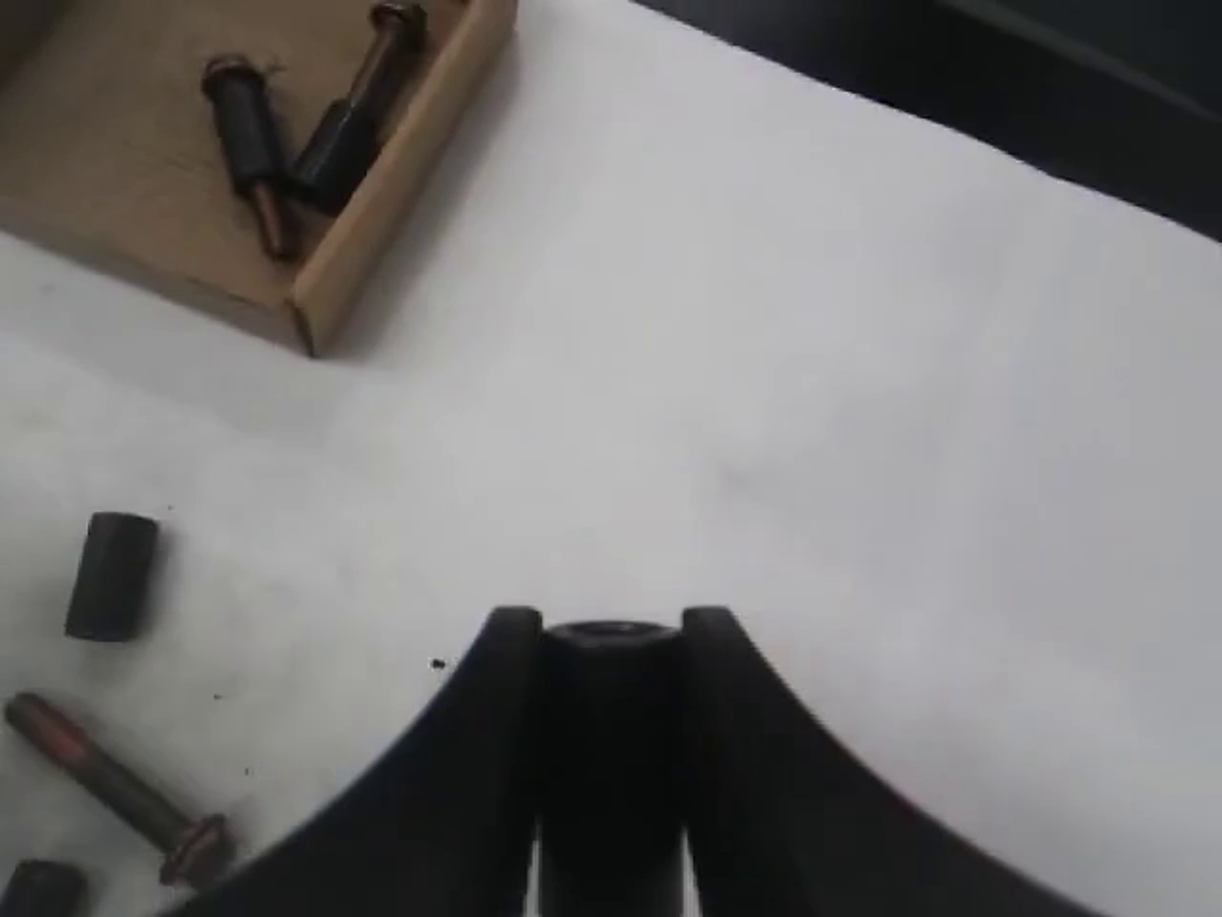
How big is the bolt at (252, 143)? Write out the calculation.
True size ≈ 7.0 cm
Edge pixels: (225, 56), (288, 260)
Size in pixels = √((288 − 225)² + (260 − 56)²) = 214 px
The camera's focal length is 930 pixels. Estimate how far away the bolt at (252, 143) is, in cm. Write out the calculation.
Distance from the camera = focal length × true size / size in pixels = 930 × 7.0 / 214 = 30.4 cm
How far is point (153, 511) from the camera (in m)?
0.28
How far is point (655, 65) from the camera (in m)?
0.35
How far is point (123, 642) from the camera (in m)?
0.27
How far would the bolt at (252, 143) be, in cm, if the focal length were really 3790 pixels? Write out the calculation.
Distance from the camera = focal length × true size / size in pixels = 3790 × 7.0 / 214 = 124.0 cm
